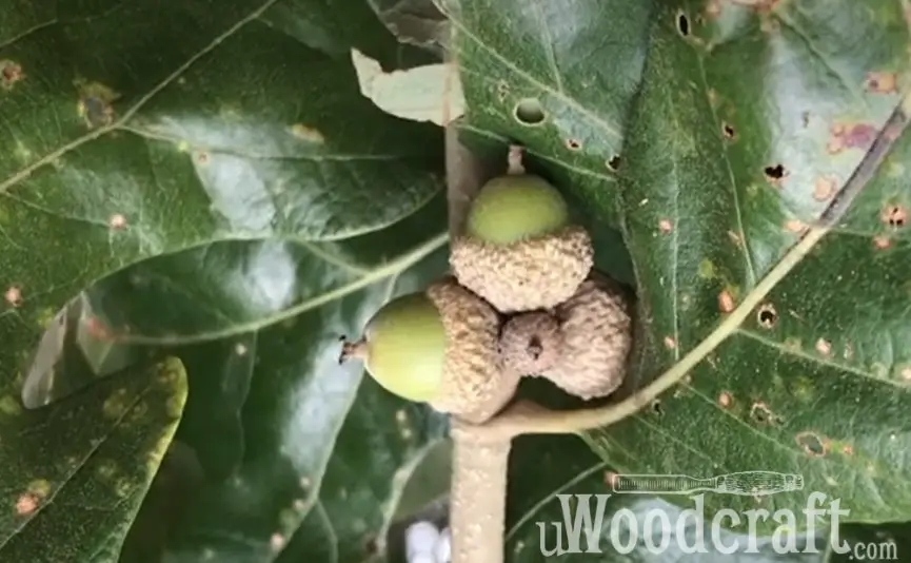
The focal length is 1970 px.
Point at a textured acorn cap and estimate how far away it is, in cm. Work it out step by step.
Location: (525, 269)
Opposite edges: (454, 273), (592, 264)
Apparent size = sqrt((592 - 454)^2 + (273 - 264)^2) = 138 px
Actual size: about 1.6 cm
Depth = focal length * actual size / apparent size = 1970 * 1.6 / 138 = 22.8 cm
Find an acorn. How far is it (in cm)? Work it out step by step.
Location: (438, 352)
Opposite edges: (369, 321), (516, 386)
Apparent size = sqrt((516 - 369)^2 + (386 - 321)^2) = 161 px
Actual size: about 1.9 cm
Depth = focal length * actual size / apparent size = 1970 * 1.9 / 161 = 23.2 cm
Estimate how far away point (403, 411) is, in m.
0.269
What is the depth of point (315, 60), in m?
0.243
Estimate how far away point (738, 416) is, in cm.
22.3
